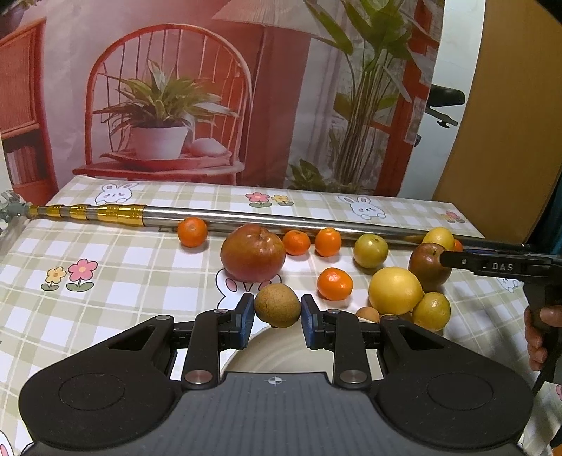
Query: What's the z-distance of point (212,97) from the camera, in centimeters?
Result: 49.7 cm
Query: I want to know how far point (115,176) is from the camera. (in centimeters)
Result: 54.8 cm
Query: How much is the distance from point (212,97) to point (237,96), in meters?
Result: 0.055 m
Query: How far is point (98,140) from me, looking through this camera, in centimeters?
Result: 47.8 cm
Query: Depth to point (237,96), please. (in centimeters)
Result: 50.9 cm
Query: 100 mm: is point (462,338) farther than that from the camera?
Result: yes
